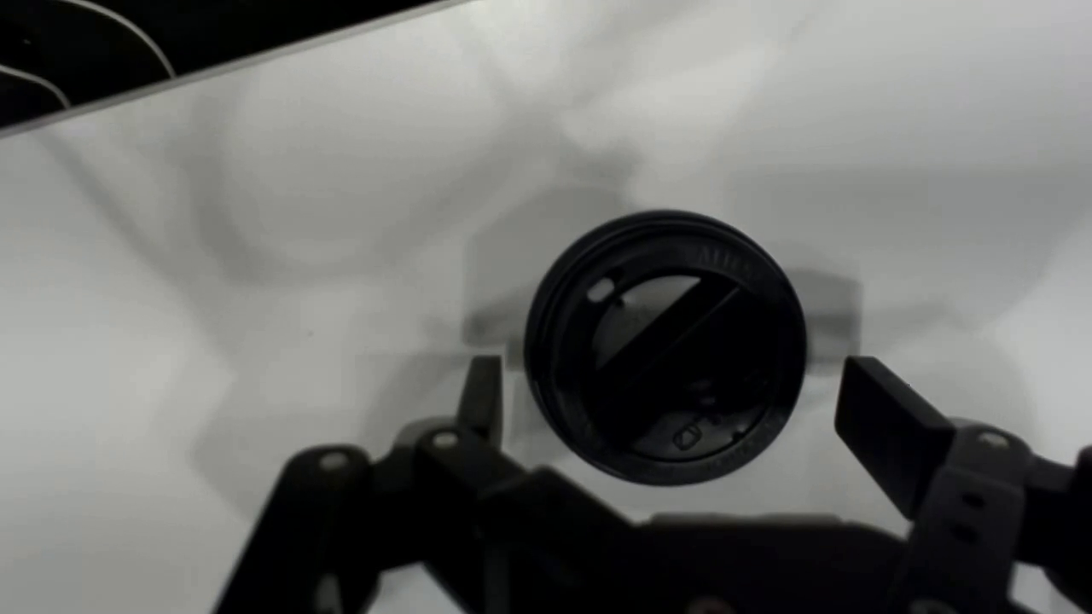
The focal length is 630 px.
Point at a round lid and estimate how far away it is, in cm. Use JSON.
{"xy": [665, 349], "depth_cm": 15.8}
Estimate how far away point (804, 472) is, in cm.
18.9
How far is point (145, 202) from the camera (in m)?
0.16
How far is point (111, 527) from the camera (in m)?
0.18
